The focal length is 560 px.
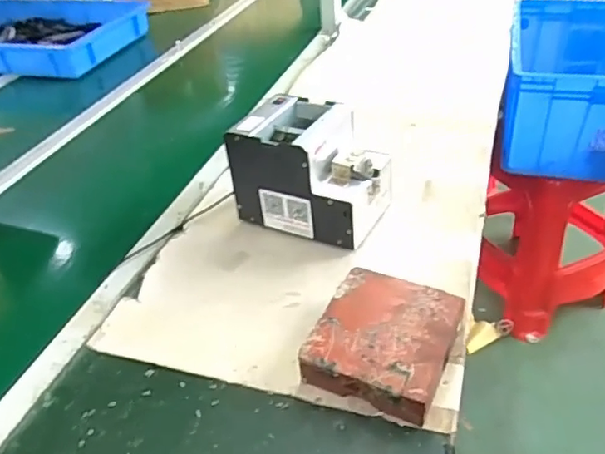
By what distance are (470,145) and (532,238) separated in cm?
60.1

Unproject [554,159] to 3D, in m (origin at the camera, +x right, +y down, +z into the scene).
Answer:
(0.534, -0.143, 1.189)

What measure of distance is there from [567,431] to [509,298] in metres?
0.336

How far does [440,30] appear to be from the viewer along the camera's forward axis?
4.438ft

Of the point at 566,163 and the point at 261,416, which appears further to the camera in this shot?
the point at 566,163

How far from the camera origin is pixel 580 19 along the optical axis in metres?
1.435

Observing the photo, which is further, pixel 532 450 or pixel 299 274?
pixel 532 450

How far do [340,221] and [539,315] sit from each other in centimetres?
99.9

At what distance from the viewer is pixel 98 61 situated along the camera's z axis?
131.3 centimetres

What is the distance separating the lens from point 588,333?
149.0 cm

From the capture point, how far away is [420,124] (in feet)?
3.341

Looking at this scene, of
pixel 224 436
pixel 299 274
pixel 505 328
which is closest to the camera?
pixel 224 436

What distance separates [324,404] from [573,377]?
1082 mm

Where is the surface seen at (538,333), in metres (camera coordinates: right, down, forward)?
(0.626, 0.283, 1.485)

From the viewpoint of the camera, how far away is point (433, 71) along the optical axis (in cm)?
117.6

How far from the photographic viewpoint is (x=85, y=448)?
1.758 feet

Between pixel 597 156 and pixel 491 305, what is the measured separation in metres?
0.503

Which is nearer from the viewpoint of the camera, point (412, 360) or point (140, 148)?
point (412, 360)

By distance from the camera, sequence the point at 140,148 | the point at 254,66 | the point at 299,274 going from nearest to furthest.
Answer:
the point at 299,274, the point at 140,148, the point at 254,66

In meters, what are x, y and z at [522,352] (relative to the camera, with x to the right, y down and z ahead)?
(0.573, 0.328, 1.464)

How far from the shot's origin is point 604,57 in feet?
4.856

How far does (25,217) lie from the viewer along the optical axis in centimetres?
150.6

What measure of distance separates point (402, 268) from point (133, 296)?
13.18 inches
